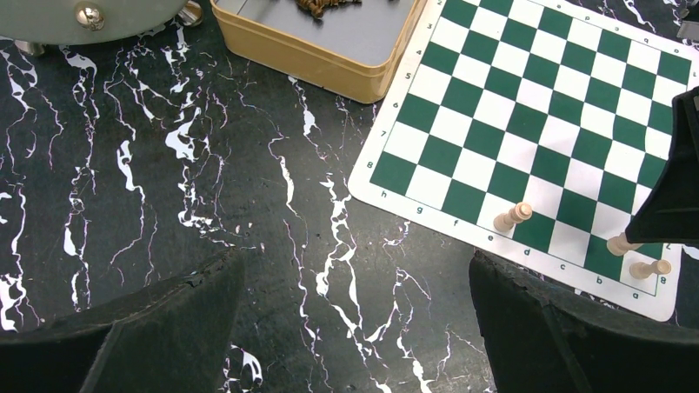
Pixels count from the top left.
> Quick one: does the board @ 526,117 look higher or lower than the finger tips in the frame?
higher
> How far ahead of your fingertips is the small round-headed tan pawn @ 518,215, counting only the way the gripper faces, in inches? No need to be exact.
5 inches
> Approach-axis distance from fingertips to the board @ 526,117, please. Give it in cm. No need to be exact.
25 centimetres
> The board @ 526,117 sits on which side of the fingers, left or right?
right
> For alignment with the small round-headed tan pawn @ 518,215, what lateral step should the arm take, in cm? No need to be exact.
right 14 centimetres
